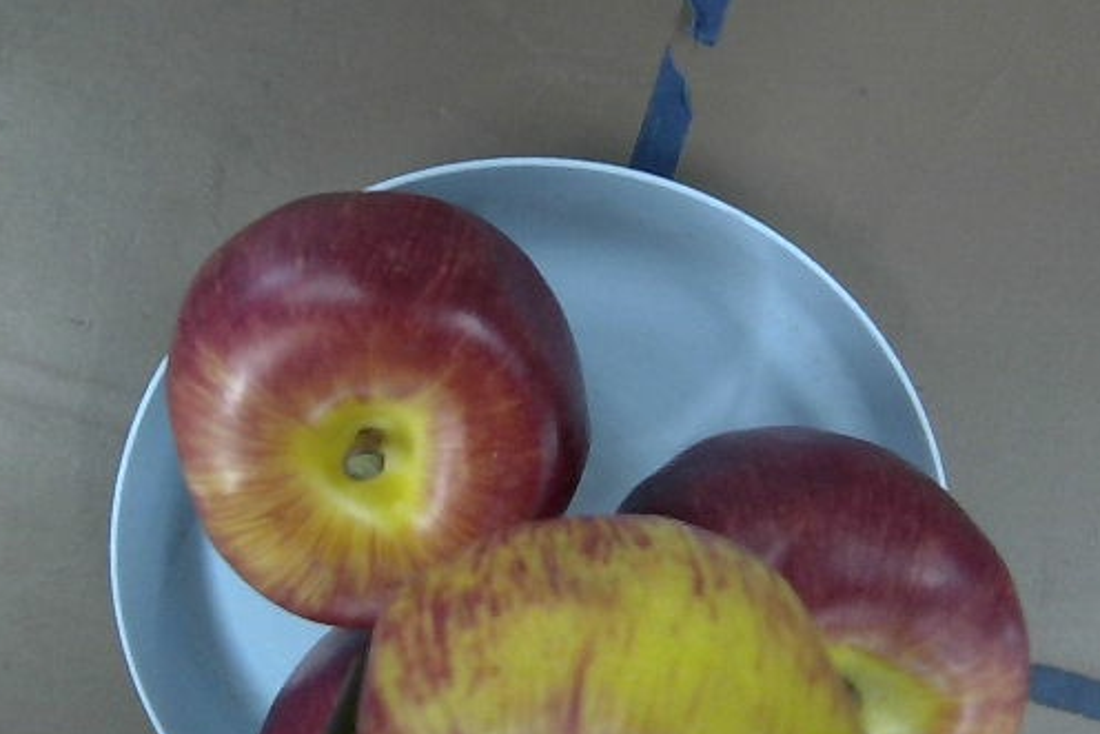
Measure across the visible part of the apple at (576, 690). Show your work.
Physical size ≈ 5.4 cm
Edges: (362, 690), (850, 690)
Apparent size = 850 − 362 = 488 px
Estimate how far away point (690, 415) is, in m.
0.230
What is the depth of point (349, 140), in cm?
22.6
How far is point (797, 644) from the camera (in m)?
0.113
